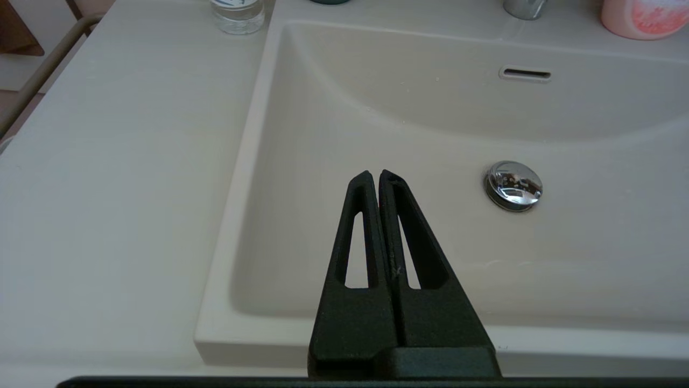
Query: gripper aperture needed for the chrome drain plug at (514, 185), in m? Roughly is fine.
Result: About 0.07m.
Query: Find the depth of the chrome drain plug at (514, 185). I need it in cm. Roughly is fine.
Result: About 42cm.
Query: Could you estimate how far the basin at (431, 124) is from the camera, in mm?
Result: About 463mm.
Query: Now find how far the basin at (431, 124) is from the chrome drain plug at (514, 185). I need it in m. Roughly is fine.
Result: About 0.13m.
